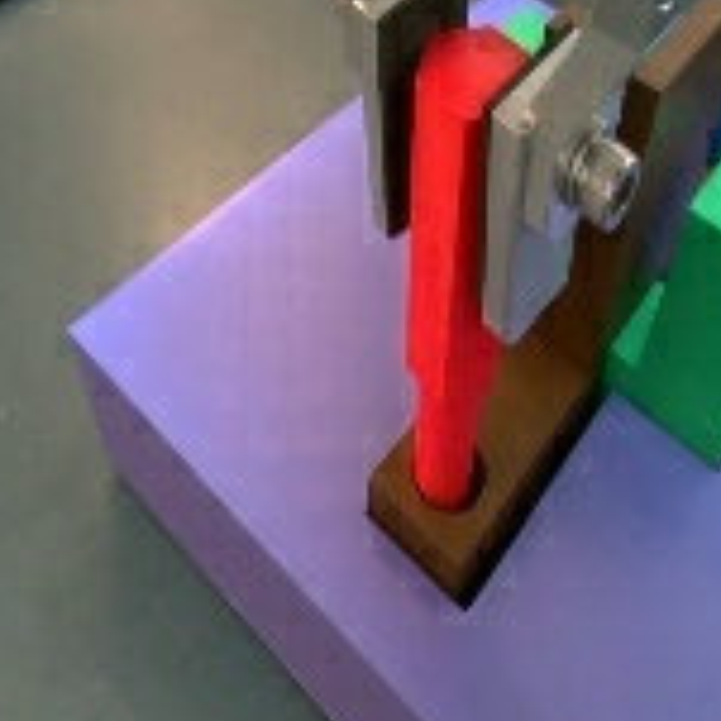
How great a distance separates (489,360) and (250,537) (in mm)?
77

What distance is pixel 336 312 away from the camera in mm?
234

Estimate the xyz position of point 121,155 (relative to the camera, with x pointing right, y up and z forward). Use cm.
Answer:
(-11.0, 7.1, 35.8)

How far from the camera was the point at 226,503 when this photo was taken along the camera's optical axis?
0.651 ft

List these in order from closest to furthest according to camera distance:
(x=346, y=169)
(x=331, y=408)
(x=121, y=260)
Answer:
(x=331, y=408) → (x=346, y=169) → (x=121, y=260)

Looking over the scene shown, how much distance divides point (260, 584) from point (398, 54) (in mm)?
123

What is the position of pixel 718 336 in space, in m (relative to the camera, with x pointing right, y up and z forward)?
(0.093, 0.005, 0.186)

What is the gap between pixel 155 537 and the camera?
0.255 meters

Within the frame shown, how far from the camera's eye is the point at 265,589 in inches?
8.14

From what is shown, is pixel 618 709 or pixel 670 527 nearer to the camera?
pixel 618 709

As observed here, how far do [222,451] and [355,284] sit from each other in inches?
2.43

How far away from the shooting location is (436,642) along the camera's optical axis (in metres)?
0.178

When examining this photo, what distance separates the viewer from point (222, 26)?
41.7 centimetres

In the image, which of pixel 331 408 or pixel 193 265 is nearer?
pixel 331 408

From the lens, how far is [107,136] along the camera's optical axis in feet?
1.200

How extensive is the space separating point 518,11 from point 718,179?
16.7cm

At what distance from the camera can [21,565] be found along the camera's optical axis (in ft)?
0.820

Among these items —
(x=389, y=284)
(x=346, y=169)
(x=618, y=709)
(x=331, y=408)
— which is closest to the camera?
(x=618, y=709)

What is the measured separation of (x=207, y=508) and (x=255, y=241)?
0.073 m

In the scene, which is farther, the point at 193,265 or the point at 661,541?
the point at 193,265

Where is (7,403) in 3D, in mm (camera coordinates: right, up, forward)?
(-129, -12, 284)

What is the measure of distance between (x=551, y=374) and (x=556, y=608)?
51 mm

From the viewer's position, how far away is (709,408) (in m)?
0.197
